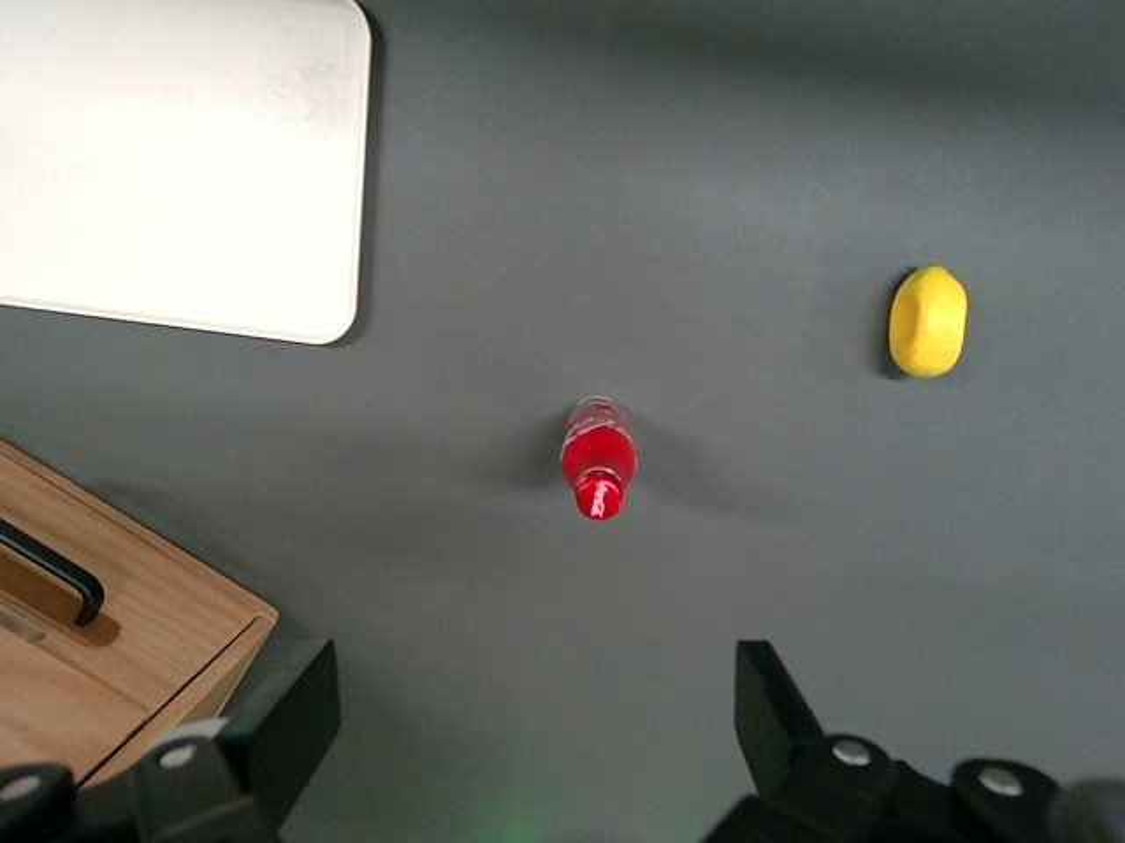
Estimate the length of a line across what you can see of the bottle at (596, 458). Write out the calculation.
True size ≈ 4.9 cm
Edge pixels: (561, 458), (635, 458)
Apparent size = 635 - 561 = 74 px
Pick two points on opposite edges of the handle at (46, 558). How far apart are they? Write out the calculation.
True size ≈ 8.5 cm
Edge pixels: (17, 527), (97, 613)
Apparent size = √((97 - 17)² + (613 - 527)²) = 117 px
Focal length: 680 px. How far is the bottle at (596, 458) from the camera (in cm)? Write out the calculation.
Distance from the camera = focal length · true size / apparent size = 680 · 4.9 / 74 = 45.0 cm
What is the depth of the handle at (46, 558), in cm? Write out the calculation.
Distance from the camera = focal length · true size / apparent size = 680 · 8.5 / 117 = 49.4 cm
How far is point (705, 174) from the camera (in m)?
0.534
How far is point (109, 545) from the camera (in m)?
0.572
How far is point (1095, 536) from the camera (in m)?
0.589
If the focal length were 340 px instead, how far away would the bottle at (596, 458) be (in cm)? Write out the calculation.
Distance from the camera = focal length · true size / apparent size = 340 · 4.9 / 74 = 22.5 cm
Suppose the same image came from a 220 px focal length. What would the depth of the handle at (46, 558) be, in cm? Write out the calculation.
Distance from the camera = focal length · true size / apparent size = 220 · 8.5 / 117 = 16.0 cm
